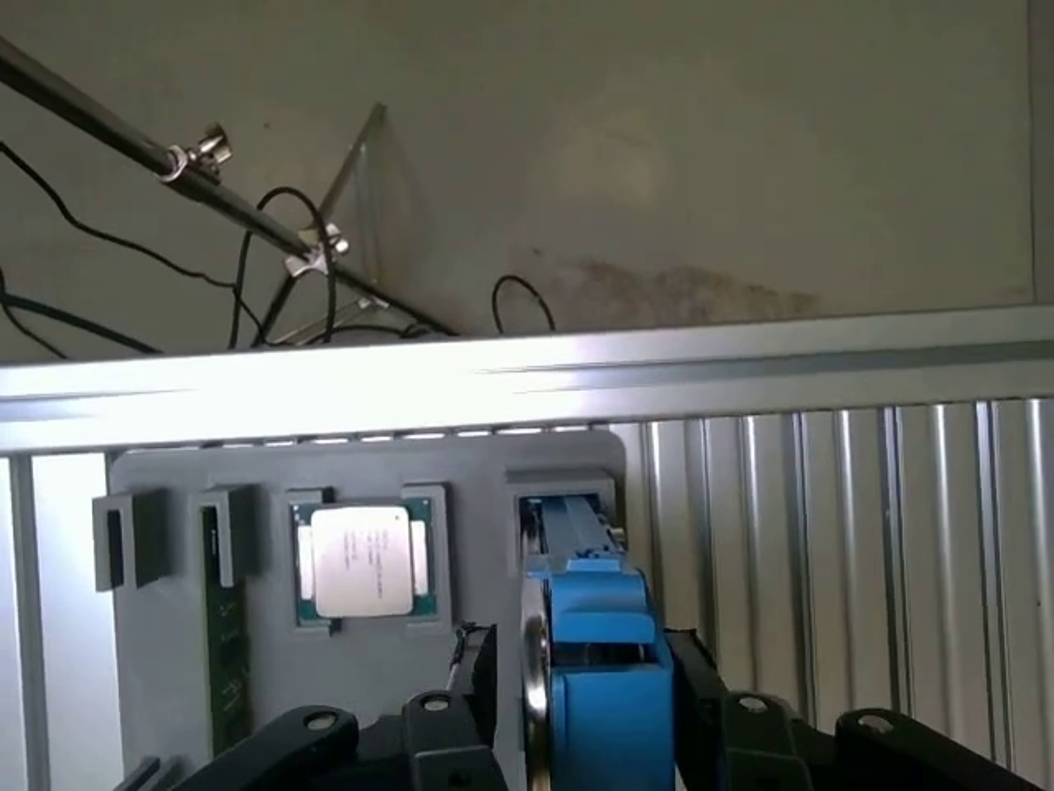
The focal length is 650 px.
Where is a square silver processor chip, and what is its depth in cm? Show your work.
Position in the image: (359, 542)
Edges: (359, 506), (364, 614)
Size in the image = √((364 − 359)² + (614 − 506)²) = 108 px
Real size ≈ 4.2 cm
Depth = focal length × real size ÷ size in the image = 650 × 4.2 ÷ 108 = 25.3 cm
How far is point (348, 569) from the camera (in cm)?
24.4
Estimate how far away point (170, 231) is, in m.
1.11
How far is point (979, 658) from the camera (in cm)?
26.9
